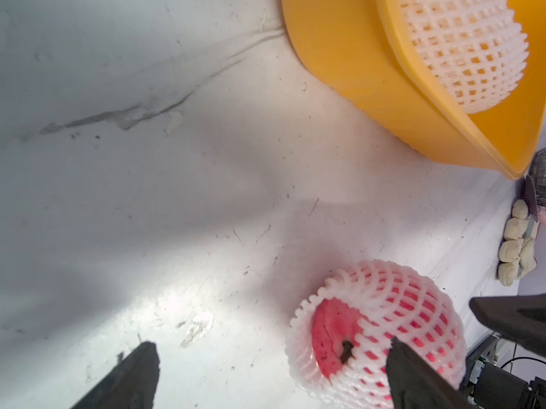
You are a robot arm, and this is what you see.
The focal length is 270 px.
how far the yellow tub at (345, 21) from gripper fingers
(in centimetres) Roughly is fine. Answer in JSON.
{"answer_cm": 12}
